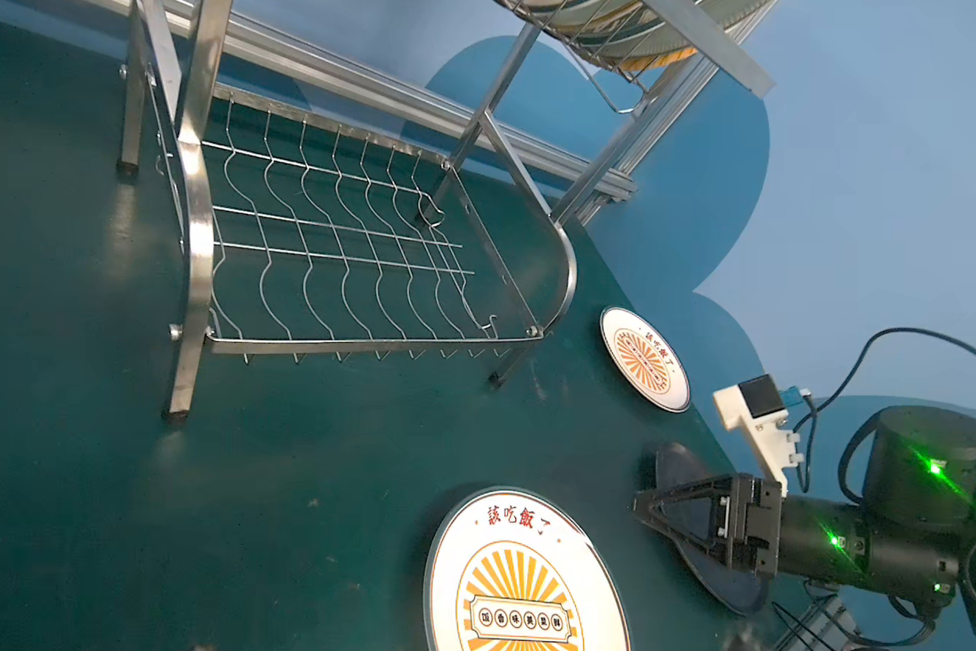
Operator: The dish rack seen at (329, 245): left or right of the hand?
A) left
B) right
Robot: A)
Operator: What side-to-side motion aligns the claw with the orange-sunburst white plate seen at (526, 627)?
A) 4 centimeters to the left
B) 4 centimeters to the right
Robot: B)
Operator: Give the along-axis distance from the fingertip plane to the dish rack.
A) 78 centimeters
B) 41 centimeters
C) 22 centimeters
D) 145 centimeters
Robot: B)
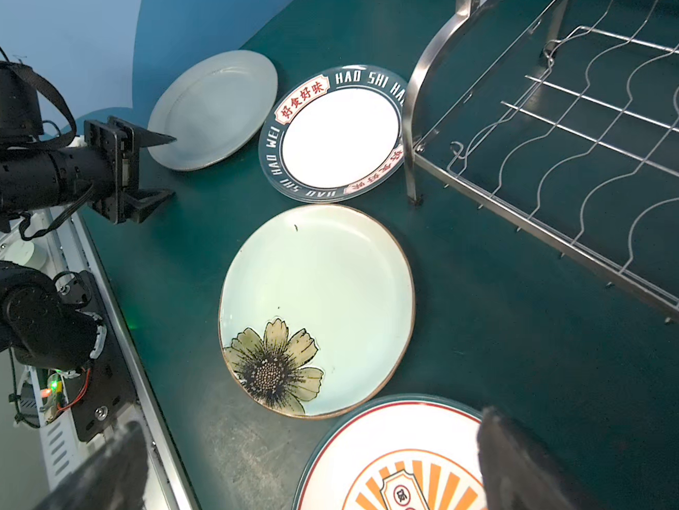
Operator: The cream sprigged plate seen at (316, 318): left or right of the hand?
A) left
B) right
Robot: B)
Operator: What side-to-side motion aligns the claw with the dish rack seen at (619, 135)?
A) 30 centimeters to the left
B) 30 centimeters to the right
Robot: B)
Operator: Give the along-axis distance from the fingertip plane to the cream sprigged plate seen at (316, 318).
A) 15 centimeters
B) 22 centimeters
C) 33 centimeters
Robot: B)
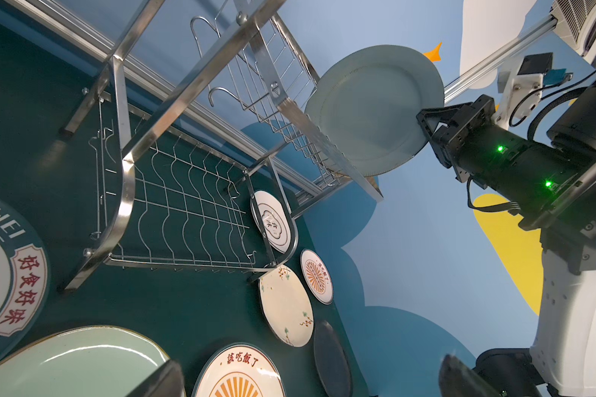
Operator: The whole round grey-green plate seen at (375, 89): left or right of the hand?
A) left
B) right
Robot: B)
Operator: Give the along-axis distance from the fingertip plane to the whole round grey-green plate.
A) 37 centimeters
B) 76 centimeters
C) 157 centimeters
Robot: A)
